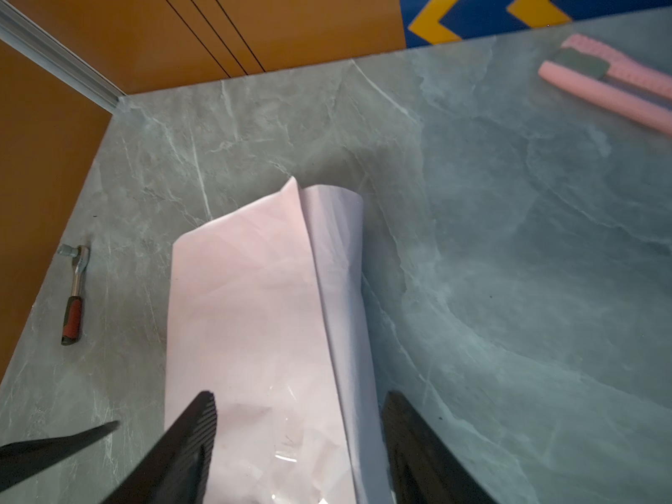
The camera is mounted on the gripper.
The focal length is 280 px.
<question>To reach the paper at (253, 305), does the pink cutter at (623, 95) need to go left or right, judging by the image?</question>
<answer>left</answer>
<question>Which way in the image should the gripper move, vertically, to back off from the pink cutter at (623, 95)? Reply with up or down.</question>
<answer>down</answer>
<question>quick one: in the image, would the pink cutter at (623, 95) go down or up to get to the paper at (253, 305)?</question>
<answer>down</answer>
